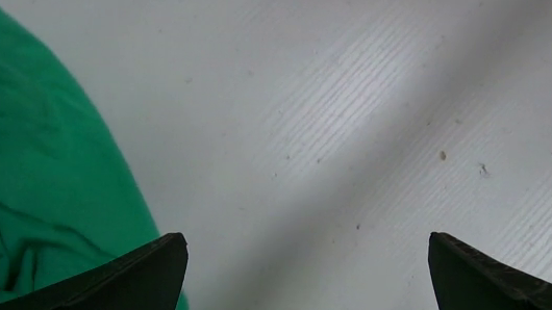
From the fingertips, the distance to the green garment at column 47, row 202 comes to 191 millimeters.
